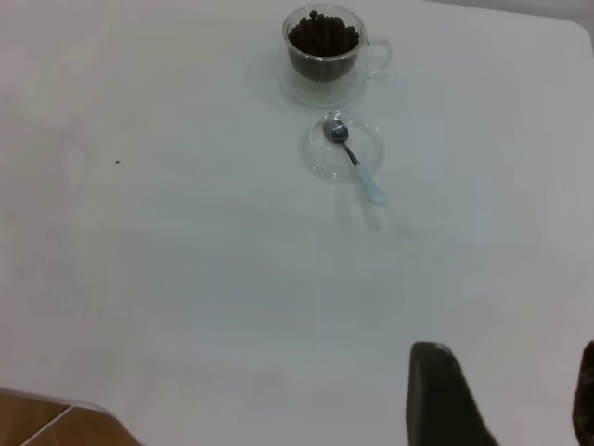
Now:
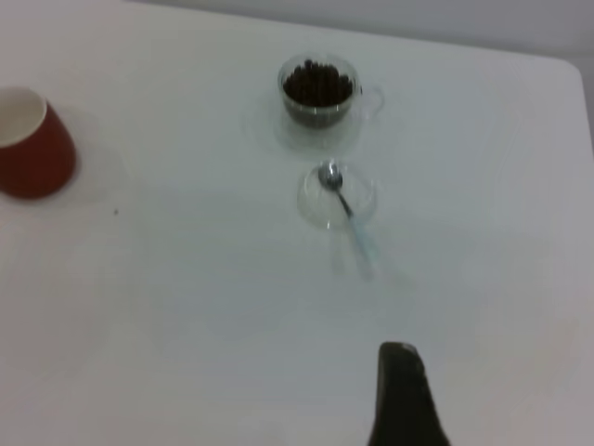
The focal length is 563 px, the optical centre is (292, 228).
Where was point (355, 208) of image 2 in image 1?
[361, 159]
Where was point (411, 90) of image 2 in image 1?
[417, 47]
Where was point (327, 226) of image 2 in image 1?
[333, 177]
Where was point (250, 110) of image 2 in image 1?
[254, 65]
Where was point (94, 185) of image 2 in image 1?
[97, 136]
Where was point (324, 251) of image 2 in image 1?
[329, 202]
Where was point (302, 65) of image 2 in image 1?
[307, 17]
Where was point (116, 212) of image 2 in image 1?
[120, 163]
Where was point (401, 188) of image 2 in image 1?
[407, 141]
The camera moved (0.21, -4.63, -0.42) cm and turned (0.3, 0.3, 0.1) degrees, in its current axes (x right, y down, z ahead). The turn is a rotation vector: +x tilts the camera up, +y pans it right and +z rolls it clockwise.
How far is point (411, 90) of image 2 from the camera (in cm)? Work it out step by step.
Same point in image 1: (417, 47)
Lens distortion: small
With the camera's turn undone = (417, 47) rotated by (-0.3, -0.3, -0.1) degrees = (413, 50)
Shift in y = 50 − 90 = -40 px
Pixels from centre = 50 − 228 = -178 px
Depth = (focal length × move down − pixels from centre × move ahead) / shift = (563 × (-4.63) − (-178) × (-0.42)) / (-40) = (-2606.69 − 74.76) / (-40) = -2681.45 / (-40) = 67.0 cm
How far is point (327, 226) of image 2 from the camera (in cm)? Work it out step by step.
Same point in image 1: (333, 177)
Lens distortion: small
With the camera's turn undone = (333, 177) rotated by (-0.3, -0.3, -0.1) degrees = (330, 180)
Shift in y = 180 − 226 = -46 px
Pixels from centre = 180 − 228 = -48 px
Depth = (focal length × move down − pixels from centre × move ahead) / shift = (563 × (-4.63) − (-48) × (-0.42)) / (-46) = (-2606.69 − 20.16) / (-46) = -2626.85 / (-46) = 57.1 cm
